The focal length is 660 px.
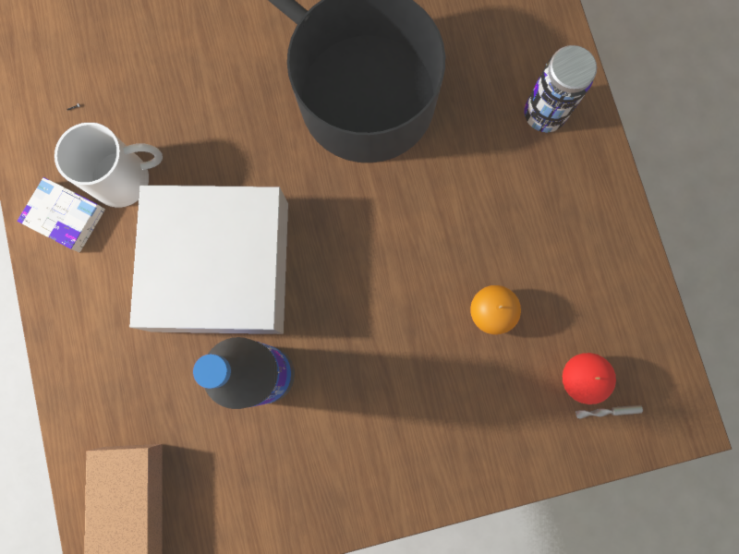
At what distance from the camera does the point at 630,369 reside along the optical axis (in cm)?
88.2

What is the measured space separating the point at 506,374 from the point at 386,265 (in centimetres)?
21.8

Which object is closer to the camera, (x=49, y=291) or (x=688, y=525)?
(x=49, y=291)

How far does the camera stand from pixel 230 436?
2.875 feet

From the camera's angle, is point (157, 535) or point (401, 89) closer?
point (157, 535)

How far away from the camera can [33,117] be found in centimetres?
95.0

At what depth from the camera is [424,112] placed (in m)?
0.829

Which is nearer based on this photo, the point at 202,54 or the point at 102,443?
the point at 102,443

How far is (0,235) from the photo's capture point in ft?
5.657

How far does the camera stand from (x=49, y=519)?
5.287 ft

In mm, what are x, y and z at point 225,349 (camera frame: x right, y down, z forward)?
(-147, 74, 676)

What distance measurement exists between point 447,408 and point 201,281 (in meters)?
0.359

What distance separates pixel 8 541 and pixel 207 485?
3.469 feet

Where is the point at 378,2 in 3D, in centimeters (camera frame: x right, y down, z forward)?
(1.2, -36.3, 87.6)

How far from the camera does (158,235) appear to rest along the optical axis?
0.837 meters

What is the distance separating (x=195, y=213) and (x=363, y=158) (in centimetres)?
23.9

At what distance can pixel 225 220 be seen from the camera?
0.839 metres
